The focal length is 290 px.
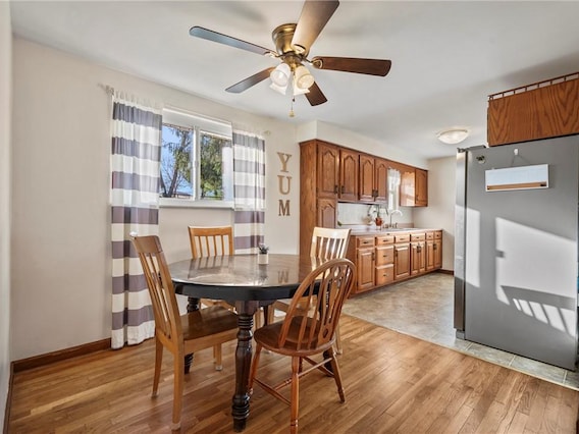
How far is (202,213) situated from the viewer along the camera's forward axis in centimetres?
309

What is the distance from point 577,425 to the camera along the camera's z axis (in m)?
1.44

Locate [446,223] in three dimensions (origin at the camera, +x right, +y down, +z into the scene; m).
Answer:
(3.19, 0.13, 5.73)

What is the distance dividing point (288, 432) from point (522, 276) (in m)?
2.13

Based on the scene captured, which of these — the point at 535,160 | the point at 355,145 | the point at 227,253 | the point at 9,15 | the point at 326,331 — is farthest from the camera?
the point at 355,145

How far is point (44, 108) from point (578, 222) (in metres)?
4.03

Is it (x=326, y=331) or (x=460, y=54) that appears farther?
(x=460, y=54)

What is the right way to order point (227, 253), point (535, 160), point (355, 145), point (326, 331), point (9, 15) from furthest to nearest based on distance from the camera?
point (355, 145), point (227, 253), point (535, 160), point (9, 15), point (326, 331)

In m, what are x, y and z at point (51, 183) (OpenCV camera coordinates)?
(-1.80, -0.25, 2.28)

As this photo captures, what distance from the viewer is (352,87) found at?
2761 millimetres

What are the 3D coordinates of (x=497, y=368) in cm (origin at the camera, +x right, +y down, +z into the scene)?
(155, 112, 208)

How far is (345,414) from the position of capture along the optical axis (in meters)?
1.62

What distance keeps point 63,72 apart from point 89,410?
2381 mm

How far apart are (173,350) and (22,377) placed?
1391mm

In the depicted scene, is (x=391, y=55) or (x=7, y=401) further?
(x=391, y=55)

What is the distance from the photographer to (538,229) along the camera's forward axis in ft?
7.14

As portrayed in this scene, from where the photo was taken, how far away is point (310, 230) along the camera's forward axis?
152 inches

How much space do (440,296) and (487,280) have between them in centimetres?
168

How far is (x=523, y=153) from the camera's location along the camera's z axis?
225 centimetres

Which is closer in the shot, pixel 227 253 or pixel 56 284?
pixel 56 284

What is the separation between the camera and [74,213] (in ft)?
7.78

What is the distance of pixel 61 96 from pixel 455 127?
170 inches

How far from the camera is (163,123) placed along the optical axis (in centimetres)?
292
